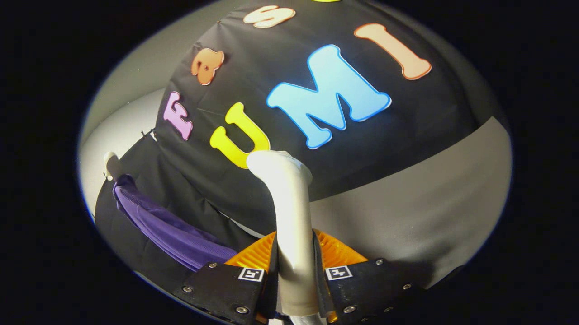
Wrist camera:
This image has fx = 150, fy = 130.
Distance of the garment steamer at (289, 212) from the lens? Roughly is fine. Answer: 5 inches
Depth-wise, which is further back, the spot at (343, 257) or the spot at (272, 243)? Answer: the spot at (272, 243)
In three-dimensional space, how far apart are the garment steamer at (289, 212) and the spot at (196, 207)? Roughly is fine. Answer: 43 inches
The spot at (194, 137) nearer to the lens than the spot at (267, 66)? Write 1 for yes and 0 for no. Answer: 0
